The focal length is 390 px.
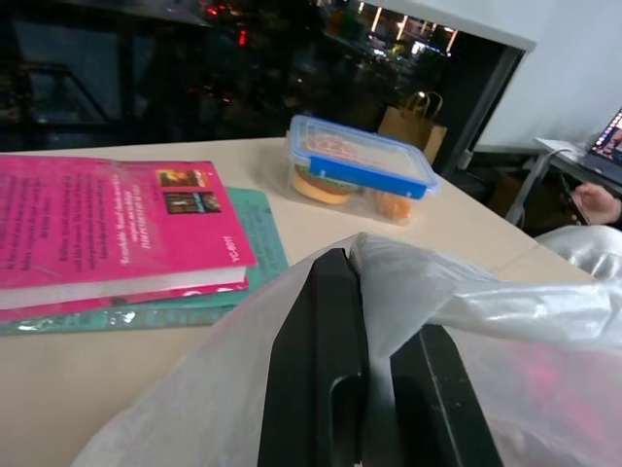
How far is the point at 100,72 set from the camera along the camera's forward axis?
889 millimetres

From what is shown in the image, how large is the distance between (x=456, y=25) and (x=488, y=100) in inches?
12.82

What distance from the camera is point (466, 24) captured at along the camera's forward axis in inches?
37.72

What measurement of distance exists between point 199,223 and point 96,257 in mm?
83

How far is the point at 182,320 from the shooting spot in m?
0.290

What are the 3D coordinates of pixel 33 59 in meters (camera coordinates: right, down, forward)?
(-0.607, -0.389, 0.842)

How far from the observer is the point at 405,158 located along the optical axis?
520 millimetres

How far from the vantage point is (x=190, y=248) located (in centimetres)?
29.2

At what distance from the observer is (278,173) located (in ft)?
1.773

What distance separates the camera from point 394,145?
54.8 centimetres

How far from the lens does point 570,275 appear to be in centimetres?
55.1

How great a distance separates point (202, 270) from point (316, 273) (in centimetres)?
21.5

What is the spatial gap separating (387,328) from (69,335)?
0.876 feet

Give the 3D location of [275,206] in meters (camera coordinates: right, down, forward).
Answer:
(-0.040, -0.035, 0.471)

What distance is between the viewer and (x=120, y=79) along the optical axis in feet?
2.972

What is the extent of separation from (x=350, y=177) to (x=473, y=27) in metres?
0.785

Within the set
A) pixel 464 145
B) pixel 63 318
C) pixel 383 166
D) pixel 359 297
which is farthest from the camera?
pixel 464 145

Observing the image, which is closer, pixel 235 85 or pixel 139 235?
pixel 139 235

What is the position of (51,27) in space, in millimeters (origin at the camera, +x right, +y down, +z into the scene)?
(-556, -452, 826)

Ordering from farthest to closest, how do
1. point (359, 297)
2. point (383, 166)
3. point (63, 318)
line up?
point (383, 166), point (63, 318), point (359, 297)

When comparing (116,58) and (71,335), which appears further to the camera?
(116,58)

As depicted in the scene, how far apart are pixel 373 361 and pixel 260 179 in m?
0.467

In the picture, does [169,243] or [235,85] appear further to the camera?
[235,85]
